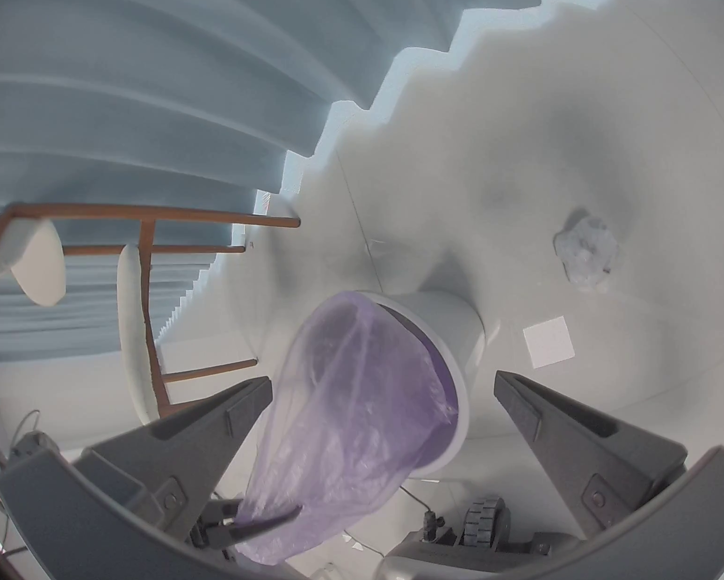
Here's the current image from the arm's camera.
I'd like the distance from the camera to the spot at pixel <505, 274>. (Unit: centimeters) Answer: roughly 36.3 cm
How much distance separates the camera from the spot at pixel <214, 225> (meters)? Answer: roughly 0.772 m
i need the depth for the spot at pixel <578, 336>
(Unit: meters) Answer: roughly 0.298 m
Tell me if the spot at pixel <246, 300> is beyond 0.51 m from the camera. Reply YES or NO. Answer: YES
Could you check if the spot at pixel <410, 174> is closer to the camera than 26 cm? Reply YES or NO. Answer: NO
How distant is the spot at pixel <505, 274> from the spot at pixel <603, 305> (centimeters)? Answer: roughly 17.1 cm
